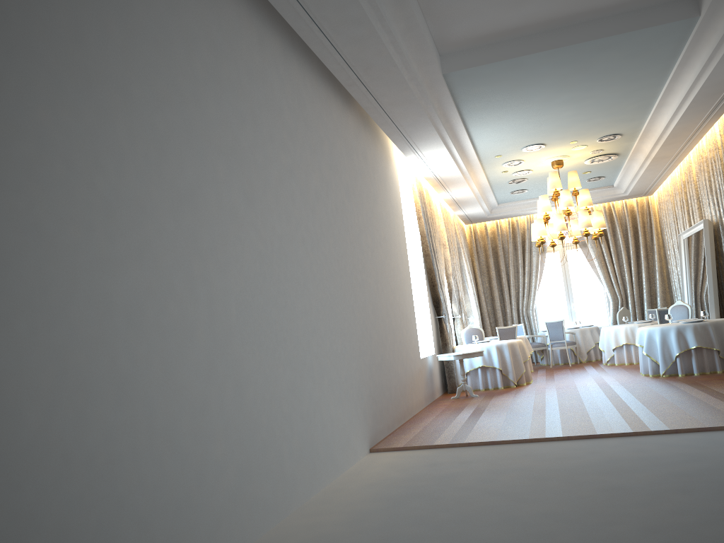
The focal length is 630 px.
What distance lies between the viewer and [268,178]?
17.1ft

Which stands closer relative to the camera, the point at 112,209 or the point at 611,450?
the point at 112,209

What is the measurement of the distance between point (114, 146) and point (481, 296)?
15.1 meters

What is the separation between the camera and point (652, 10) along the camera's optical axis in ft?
23.3

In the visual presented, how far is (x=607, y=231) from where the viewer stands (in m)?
16.8

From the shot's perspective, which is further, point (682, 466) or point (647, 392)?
point (647, 392)

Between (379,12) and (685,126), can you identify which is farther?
(685,126)

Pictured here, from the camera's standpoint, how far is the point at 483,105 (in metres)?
9.03

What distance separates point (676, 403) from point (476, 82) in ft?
15.4

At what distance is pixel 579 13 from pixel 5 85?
631 centimetres

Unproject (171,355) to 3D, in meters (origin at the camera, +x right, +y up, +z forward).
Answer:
(-1.07, -0.47, 3.54)

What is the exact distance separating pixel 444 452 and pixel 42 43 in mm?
5092

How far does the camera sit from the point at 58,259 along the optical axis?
2801mm

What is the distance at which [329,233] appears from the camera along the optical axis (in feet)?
21.5

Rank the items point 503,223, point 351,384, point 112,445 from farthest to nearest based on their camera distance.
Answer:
point 503,223 > point 351,384 > point 112,445

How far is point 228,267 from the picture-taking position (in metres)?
4.32

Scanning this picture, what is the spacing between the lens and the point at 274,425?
4679 millimetres

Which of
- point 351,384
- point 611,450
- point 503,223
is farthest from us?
point 503,223

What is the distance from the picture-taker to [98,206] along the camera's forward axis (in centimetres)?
311

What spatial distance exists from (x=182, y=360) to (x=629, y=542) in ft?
8.74

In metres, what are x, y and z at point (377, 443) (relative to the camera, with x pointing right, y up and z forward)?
(0.18, -1.96, 7.15)

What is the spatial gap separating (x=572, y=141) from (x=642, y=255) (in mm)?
6515

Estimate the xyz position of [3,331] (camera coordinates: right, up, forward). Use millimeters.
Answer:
(-1411, -238, 2465)
